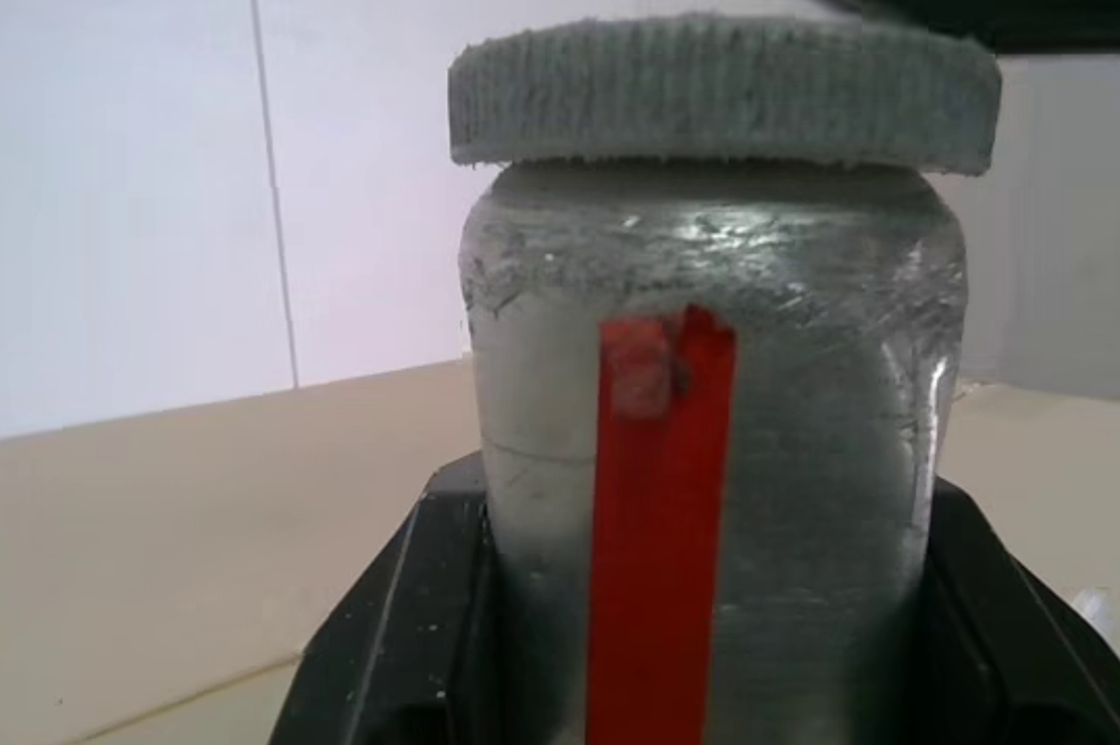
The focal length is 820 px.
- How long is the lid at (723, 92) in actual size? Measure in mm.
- The object referred to as the lid at (723, 92) is roughly 43 millimetres long.
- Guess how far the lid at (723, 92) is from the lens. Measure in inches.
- The lid at (723, 92) appears at a camera distance of 2.2 inches.
